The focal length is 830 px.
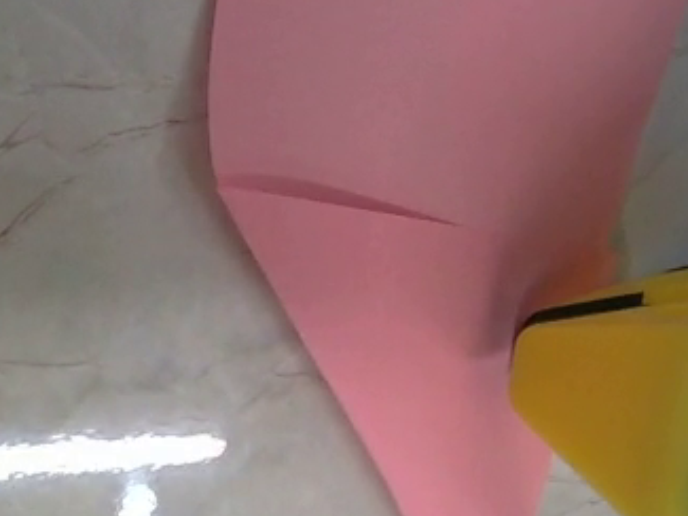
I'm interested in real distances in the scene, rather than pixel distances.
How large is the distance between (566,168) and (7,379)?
0.107 meters

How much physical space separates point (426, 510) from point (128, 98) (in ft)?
0.330

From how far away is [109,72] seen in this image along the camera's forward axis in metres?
0.105

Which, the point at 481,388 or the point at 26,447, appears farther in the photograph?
the point at 481,388

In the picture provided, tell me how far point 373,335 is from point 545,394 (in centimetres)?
3.0

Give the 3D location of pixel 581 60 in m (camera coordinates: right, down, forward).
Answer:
(0.042, -0.036, 0.156)

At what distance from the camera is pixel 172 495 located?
0.418 ft

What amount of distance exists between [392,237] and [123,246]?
0.048 metres

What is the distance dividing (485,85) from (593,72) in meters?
0.027

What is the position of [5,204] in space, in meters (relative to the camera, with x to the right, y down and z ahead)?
(-0.043, -0.007, 0.101)

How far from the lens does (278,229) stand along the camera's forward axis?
0.127 m

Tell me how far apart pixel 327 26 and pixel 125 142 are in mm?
35

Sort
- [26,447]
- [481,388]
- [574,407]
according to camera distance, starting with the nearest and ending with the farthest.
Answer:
1. [26,447]
2. [574,407]
3. [481,388]

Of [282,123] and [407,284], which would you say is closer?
[282,123]

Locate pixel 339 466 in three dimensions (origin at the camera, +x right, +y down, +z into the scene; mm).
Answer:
(-1, 37, 147)

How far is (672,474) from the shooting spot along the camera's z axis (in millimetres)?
120

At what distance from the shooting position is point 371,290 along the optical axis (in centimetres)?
14.1

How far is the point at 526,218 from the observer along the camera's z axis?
0.159 meters

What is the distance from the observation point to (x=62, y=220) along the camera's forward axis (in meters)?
0.106

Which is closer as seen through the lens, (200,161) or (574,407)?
(200,161)

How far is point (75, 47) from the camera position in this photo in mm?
101

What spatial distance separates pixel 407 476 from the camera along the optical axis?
15.8cm

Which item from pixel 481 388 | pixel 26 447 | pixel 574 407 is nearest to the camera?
pixel 26 447
